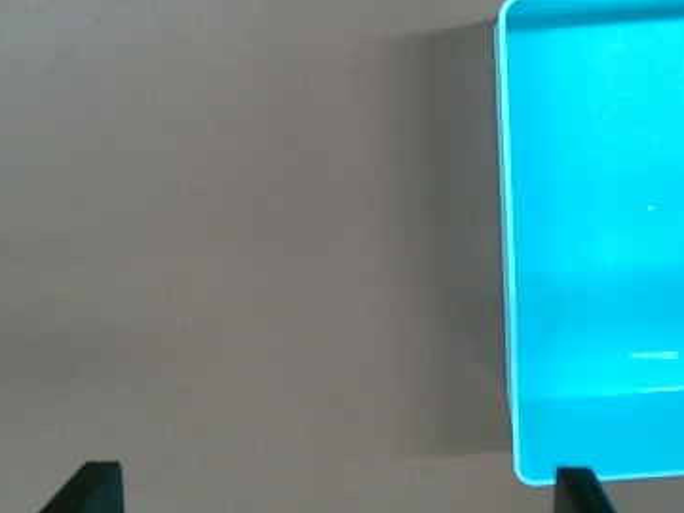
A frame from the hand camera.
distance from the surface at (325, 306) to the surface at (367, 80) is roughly 7 in
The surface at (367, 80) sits 20 in from the camera.
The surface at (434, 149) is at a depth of 21 in.
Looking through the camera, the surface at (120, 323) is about 23 in away.
